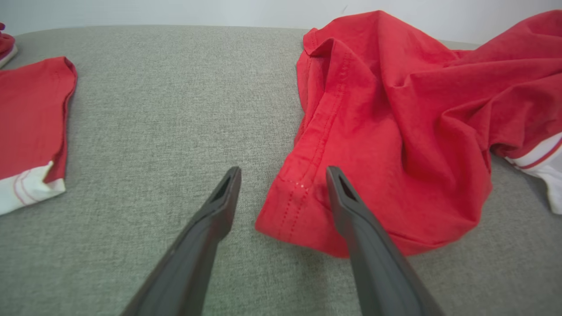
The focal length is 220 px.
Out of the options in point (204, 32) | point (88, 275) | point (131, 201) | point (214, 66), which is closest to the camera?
point (88, 275)

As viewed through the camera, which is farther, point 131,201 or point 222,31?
point 222,31

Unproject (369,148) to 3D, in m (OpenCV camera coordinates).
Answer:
(0.059, -0.002, 0.140)

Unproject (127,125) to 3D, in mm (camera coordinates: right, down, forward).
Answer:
(-106, -18, 149)

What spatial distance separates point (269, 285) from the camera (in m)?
0.10

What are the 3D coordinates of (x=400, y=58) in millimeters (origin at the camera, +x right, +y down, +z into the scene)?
(107, -82, 186)

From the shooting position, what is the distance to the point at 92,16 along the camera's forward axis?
0.39 metres

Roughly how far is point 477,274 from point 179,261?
165 millimetres

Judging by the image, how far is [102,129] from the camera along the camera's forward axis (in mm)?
145

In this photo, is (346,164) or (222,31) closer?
(346,164)

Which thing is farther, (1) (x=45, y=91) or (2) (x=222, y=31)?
(2) (x=222, y=31)

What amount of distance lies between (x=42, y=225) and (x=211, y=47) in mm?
212

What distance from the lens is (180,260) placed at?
0.06 meters

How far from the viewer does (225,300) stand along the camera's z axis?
0.10 m

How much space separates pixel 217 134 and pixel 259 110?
4.1cm

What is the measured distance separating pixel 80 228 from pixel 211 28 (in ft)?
0.92

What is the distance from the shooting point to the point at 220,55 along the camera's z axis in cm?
22.6

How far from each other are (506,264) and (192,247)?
0.611 ft

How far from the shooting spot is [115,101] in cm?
16.3

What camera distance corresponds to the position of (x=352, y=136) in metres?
0.15

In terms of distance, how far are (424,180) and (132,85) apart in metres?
0.23

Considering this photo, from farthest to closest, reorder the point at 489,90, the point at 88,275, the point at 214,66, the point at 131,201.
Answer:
the point at 214,66 > the point at 489,90 > the point at 131,201 > the point at 88,275

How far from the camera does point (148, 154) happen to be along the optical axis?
0.449ft
